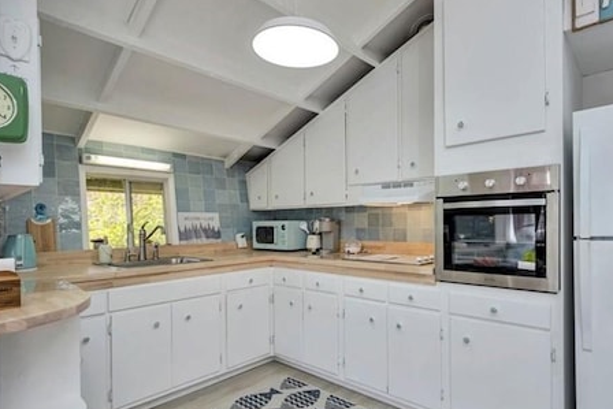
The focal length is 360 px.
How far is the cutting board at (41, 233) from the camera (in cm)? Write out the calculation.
Endpoints: (47, 218), (47, 252)
Physical span ≈ 24.4 cm
Span in pixels = 252 - 218 = 34 px
Distance from the camera = focal length · physical span / span in pixels = 360 · 24.4 / 34 = 258.4 cm
